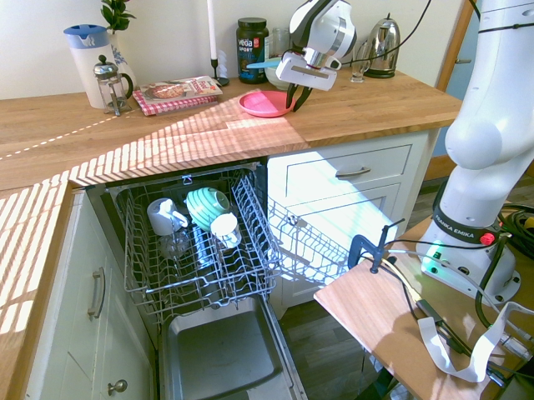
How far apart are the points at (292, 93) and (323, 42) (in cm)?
22.9
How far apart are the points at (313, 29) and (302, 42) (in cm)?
4.3
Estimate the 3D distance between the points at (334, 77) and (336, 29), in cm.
22.3
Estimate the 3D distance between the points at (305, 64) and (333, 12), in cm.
15.8
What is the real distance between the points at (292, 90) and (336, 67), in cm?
15.1
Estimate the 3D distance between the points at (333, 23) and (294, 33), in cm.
10.1
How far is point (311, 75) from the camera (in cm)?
102.6
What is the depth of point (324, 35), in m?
0.836
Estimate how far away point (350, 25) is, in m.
0.850
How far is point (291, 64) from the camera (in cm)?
98.0
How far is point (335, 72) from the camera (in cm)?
103.5
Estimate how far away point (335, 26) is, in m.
0.835
